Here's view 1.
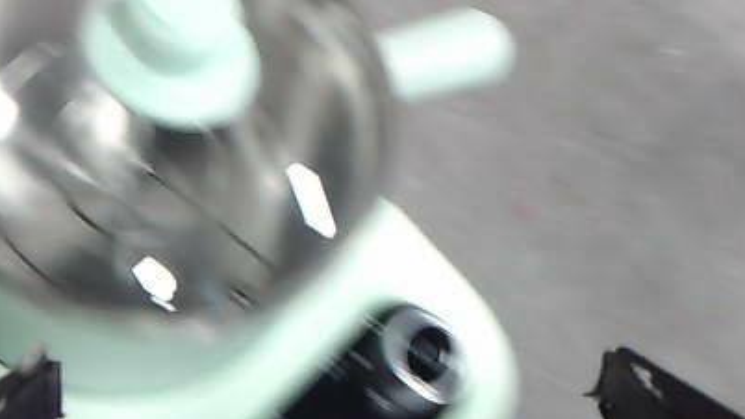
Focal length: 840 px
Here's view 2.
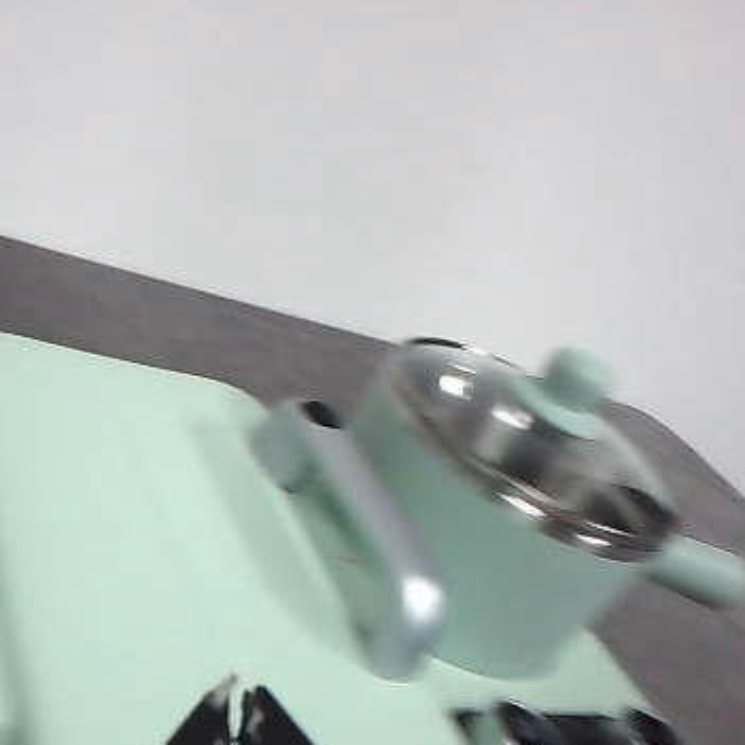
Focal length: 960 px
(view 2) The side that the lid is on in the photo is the right.
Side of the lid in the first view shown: left.
